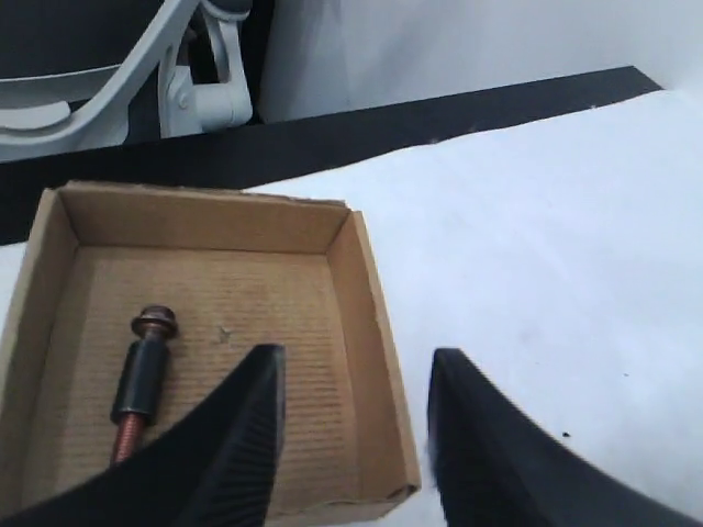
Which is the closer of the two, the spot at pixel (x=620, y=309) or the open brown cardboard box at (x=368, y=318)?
It's the open brown cardboard box at (x=368, y=318).
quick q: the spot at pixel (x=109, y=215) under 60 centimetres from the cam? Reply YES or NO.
YES.
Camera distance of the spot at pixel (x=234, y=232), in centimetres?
Maybe 30.2 centimetres.
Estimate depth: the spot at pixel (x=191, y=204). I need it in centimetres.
28.4 centimetres.
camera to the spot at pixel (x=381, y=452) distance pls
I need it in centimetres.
That's 23.5 centimetres.
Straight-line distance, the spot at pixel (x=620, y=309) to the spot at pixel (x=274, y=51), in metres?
roughly 1.188 metres
